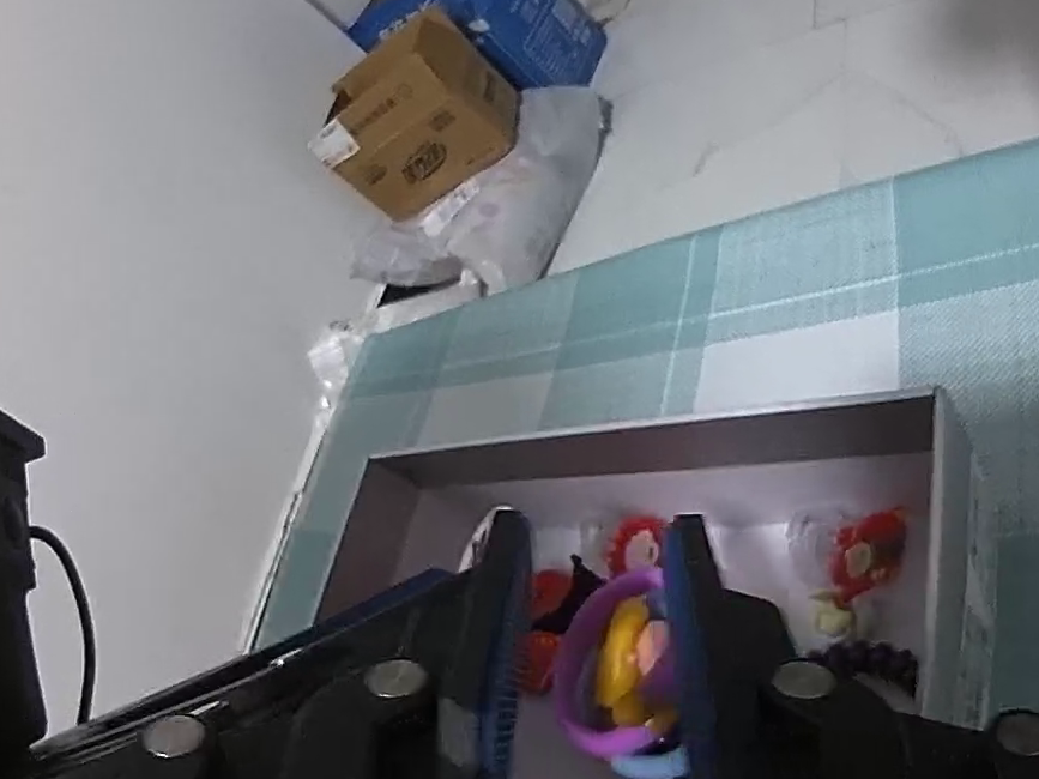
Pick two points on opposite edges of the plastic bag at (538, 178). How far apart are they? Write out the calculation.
Actual size ≈ 40.1 cm
Edge pixels: (422, 284), (604, 119)
Apparent size = √((604 − 422)² + (284 − 119)²) = 246 px
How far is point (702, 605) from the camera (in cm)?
9.3
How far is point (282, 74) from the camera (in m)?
1.14
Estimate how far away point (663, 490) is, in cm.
19.7
